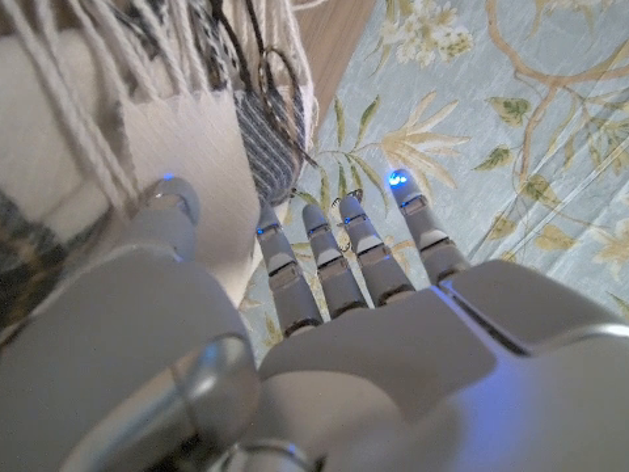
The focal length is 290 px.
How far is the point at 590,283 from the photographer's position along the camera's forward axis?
0.313 m

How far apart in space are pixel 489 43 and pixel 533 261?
9.07 inches

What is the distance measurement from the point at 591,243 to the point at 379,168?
246 millimetres

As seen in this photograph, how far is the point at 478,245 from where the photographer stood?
1.140 feet

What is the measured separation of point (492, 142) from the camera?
32.9 centimetres

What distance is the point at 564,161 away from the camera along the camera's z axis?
1.008ft

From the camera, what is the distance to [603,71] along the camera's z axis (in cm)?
28.7

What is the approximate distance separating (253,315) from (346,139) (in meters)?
0.293

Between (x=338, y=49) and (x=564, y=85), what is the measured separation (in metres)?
0.241

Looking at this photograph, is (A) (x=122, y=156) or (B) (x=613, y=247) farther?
(B) (x=613, y=247)

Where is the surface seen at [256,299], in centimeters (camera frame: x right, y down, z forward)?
(-9.4, 9.6, 47.7)

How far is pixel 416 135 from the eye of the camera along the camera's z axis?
357 millimetres

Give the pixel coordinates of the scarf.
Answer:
(3,171)

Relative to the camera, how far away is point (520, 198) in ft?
1.070

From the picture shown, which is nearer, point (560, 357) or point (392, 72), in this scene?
point (560, 357)

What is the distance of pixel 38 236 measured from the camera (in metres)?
0.101

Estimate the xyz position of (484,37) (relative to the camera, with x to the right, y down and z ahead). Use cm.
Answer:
(18.8, -20.1, 32.0)
